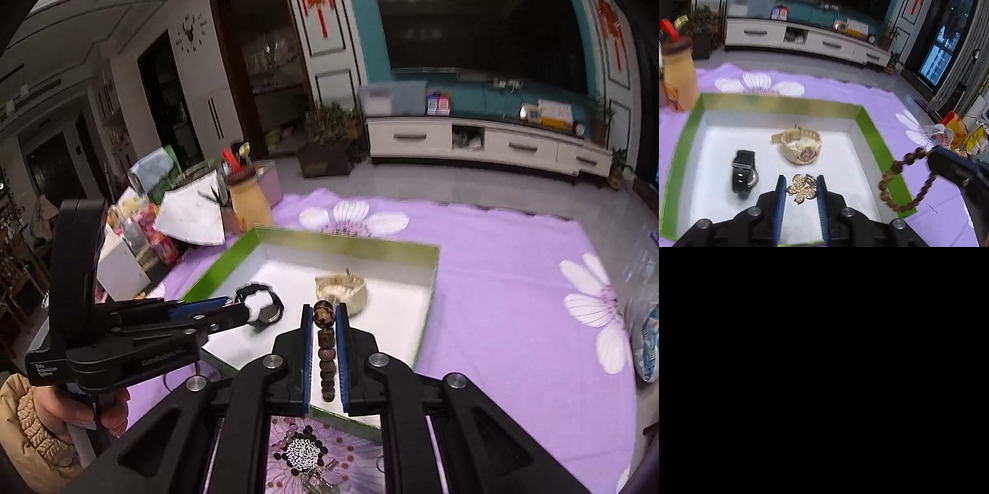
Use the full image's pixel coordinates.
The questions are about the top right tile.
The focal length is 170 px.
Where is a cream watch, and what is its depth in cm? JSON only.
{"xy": [801, 146], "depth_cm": 23.9}
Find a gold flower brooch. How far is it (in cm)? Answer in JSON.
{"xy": [802, 190], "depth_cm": 11.8}
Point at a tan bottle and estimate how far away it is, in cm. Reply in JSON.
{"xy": [679, 77], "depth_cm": 23.1}
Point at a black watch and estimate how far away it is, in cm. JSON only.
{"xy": [744, 175], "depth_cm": 16.5}
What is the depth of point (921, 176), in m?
0.307
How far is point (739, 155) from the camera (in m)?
0.178
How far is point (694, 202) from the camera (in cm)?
17.8
